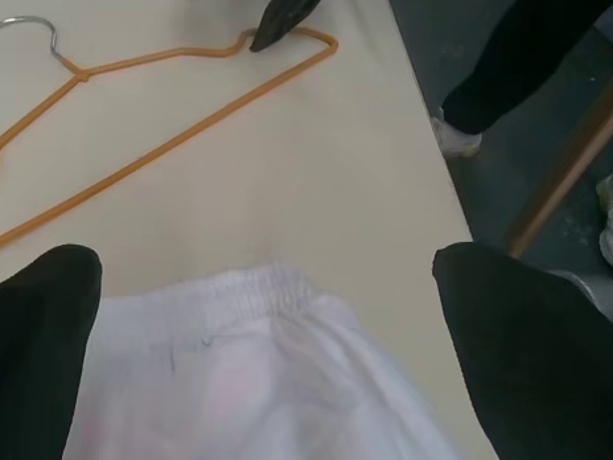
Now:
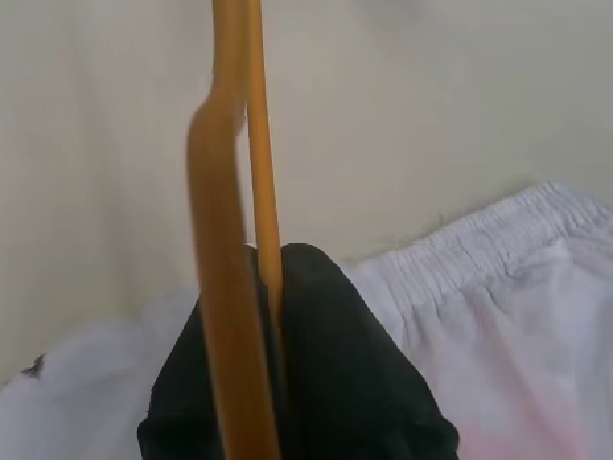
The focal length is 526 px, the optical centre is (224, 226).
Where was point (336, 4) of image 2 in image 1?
[170, 88]
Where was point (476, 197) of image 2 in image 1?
[212, 266]
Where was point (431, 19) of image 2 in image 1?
[245, 111]
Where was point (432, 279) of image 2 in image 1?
[131, 332]
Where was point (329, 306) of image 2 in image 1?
on the gripper
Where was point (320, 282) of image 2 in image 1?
on the gripper
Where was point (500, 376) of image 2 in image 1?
[145, 434]
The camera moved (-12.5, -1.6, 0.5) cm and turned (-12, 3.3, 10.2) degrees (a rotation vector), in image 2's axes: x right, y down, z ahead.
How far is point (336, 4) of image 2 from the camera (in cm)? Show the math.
Same point in image 1: (170, 88)
Lens distortion: small
With the camera's turn undone = (170, 88) rotated by (12, -3.3, -10.2) degrees = (97, -24)
Parallax in x = 97 - 336 = -239 px
Pixels from centre = 97 - 224 = -127 px
Depth = (focal length * move right - pixels from centre * move ahead) / parallax = (526 * (-12.5) - (-127) * 0.5) / (-239) = (-6575 - (-63.5)) / (-239) = -6511.5 / (-239) = 27.2 cm
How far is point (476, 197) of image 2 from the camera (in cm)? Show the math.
Same point in image 1: (212, 266)
Lens distortion: small
With the camera's turn undone = (212, 266) rotated by (12, -3.3, -10.2) degrees = (179, 160)
Parallax in x = 179 - 476 = -297 px
Pixels from centre = 179 - 224 = -45 px
Depth = (focal length * move right - pixels from centre * move ahead) / parallax = (526 * (-12.5) - (-45) * 0.5) / (-297) = (-6575 - (-22.5)) / (-297) = -6552.5 / (-297) = 22.1 cm
